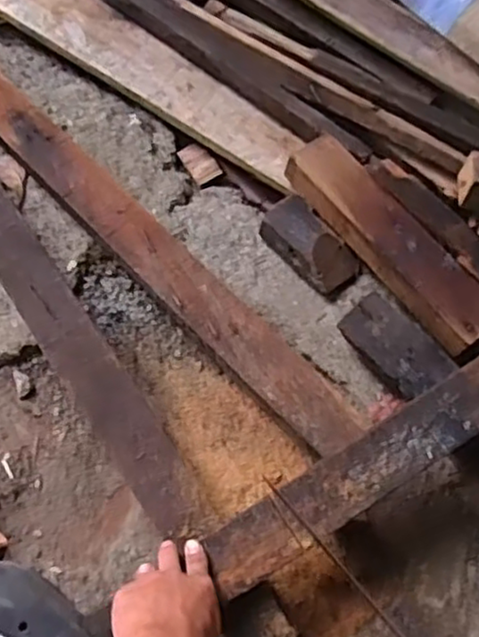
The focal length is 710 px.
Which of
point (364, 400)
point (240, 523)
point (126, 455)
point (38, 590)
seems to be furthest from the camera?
point (364, 400)

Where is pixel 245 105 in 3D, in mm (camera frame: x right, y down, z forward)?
(7, -262, 897)

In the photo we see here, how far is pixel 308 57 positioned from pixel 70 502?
0.59 meters

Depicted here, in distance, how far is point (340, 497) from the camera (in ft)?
2.10

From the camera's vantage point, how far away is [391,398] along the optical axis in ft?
2.58

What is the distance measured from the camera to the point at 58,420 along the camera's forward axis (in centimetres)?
81.9

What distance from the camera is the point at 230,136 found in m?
0.89

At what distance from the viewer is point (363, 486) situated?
0.64 meters

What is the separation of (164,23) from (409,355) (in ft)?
1.68

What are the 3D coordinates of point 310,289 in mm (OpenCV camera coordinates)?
(83, -34, 841)

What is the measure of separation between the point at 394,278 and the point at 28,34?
1.859 ft

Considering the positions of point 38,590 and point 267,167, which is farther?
point 267,167

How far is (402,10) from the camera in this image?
0.88 metres

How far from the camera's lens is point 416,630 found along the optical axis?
2.195ft

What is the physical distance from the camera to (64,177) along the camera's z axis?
0.85 m

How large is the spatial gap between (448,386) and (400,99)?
0.36 metres

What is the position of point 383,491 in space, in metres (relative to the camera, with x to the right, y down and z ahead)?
(0.129, 0.156, 0.641)

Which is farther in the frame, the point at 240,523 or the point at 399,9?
the point at 399,9

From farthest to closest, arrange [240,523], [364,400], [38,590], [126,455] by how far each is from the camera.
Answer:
1. [364,400]
2. [126,455]
3. [240,523]
4. [38,590]

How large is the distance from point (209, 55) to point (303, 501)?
0.56m

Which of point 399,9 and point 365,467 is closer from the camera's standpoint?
point 365,467

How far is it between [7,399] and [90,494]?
15.0 centimetres

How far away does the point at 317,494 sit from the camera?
0.64 metres
